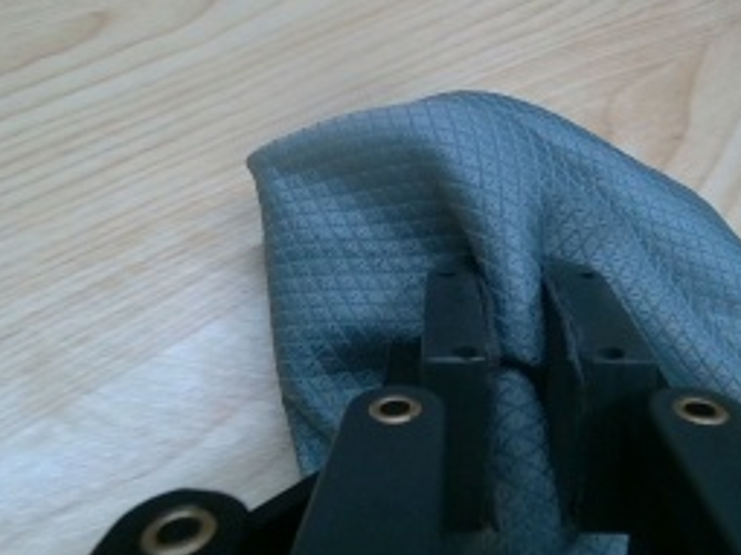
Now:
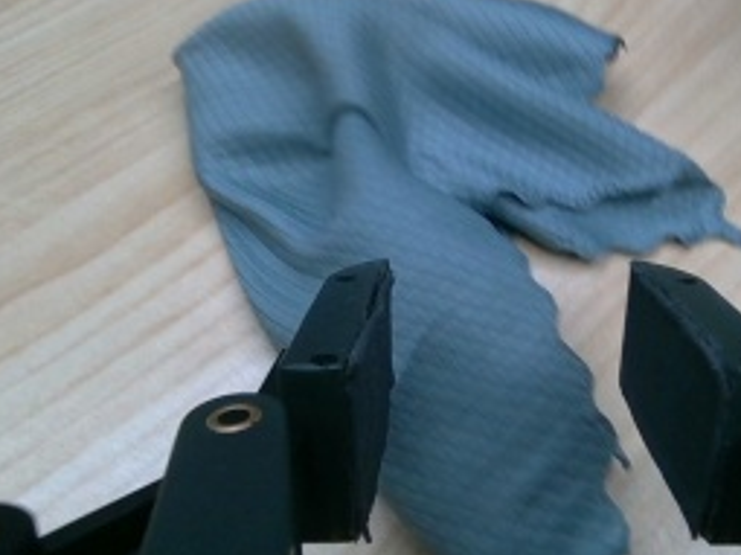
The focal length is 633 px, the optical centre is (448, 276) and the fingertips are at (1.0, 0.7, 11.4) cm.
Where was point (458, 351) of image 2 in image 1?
out of view
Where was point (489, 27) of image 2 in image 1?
[656, 227]
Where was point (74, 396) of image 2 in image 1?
out of view
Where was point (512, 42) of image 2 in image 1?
[679, 255]
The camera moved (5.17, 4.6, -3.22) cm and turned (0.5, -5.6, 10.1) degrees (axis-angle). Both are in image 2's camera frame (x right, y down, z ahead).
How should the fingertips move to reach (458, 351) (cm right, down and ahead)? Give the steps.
Match in image 1: out of view, so can't triangulate
Estimated depth: about 10.2 cm
Right of the camera = (x - centre x) * depth / focal length = (458 - 448) * 10.2 / 633 = 0.2 cm
Down from the camera = (y - centre y) * depth / focal length = (351 - 276) * 10.2 / 633 = 1.2 cm
From the fingertips = (right, down, depth) - fingertips = (0.2, 1.2, 10.2) - (1.0, 0.7, 11.4) = (-0.8, 0.5, -1.2) cm
Would the fingertips close on that exact spot? yes
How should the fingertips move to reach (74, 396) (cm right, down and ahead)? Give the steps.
Match in image 1: out of view, so can't triangulate
Estimated depth: about 13.0 cm
Right of the camera = (x - centre x) * depth / focal length = (74 - 448) * 13.0 / 633 = -7.7 cm
Down from the camera = (y - centre y) * depth / focal length = (396 - 276) * 13.0 / 633 = 2.5 cm
From the fingertips = (right, down, depth) - fingertips = (-7.7, 2.5, 13.0) - (1.0, 0.7, 11.4) = (-8.7, 1.8, 1.6) cm
Would the fingertips close on that exact spot? no
